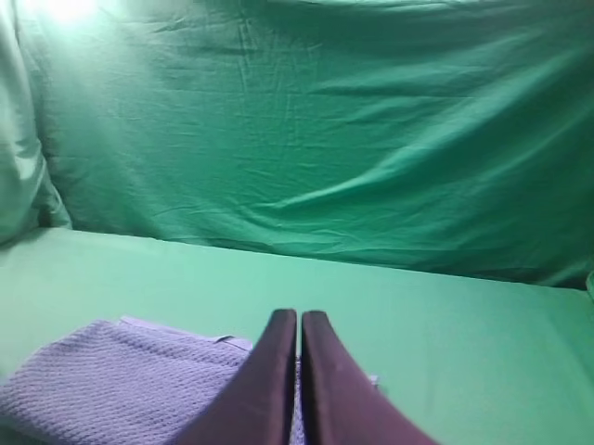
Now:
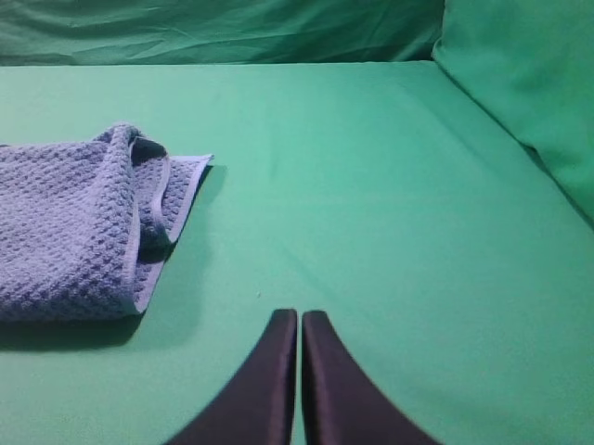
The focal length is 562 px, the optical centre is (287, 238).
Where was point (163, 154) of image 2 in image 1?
hidden
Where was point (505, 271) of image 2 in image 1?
out of view
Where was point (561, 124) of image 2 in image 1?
out of view
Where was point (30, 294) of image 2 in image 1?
out of view
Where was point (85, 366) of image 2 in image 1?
out of view
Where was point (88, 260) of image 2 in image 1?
out of view
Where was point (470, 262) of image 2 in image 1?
out of view
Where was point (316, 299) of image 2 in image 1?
out of view
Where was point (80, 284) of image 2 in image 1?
out of view
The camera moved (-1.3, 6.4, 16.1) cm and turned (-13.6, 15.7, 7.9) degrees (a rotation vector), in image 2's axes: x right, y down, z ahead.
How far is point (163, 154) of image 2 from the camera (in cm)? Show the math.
Same point in image 1: hidden, so can't triangulate
Depth by eye ≈ 47.6 cm
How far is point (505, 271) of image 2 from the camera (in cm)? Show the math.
Same point in image 1: out of view, so can't triangulate
Depth by eye ≈ 35.7 cm
